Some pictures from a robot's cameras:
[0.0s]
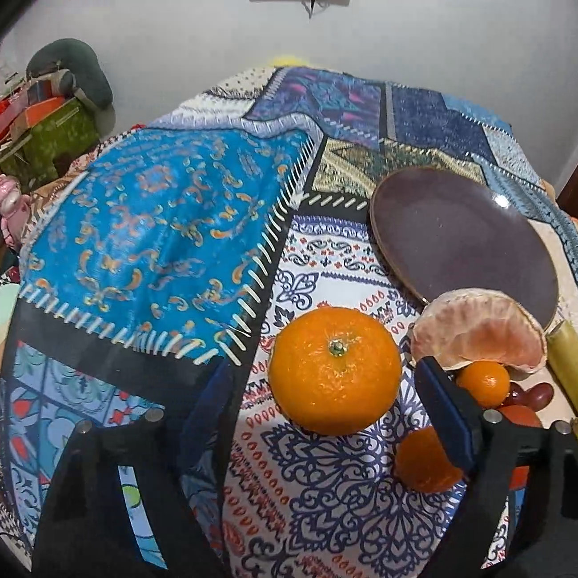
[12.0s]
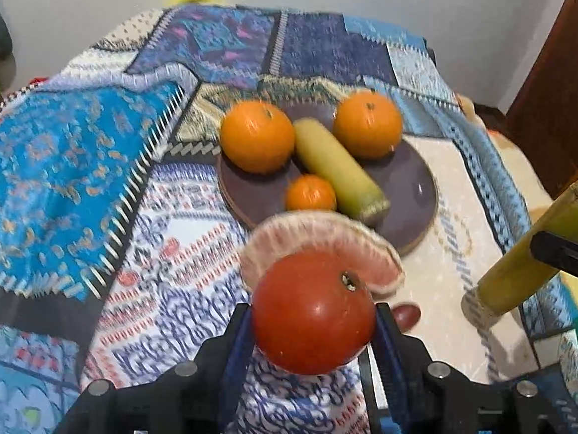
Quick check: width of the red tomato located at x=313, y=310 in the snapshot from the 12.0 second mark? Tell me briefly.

About 4.3 cm.

